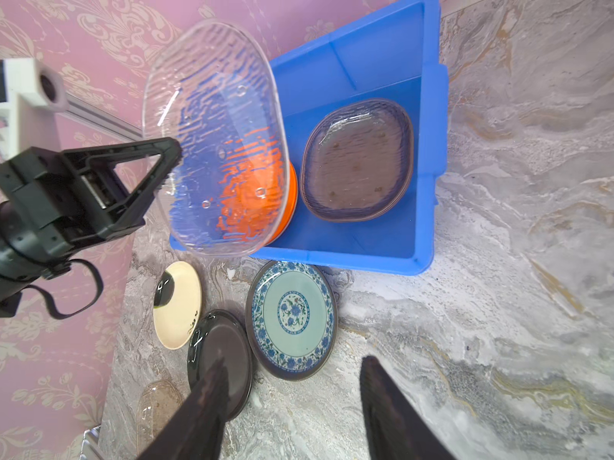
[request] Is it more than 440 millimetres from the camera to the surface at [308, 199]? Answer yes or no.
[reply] no
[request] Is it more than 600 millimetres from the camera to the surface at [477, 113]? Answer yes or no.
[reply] no
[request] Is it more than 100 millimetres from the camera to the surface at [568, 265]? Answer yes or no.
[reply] yes
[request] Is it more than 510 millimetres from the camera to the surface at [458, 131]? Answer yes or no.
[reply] no
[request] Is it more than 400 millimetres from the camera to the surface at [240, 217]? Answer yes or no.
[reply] no
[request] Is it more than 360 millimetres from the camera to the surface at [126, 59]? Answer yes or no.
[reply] yes
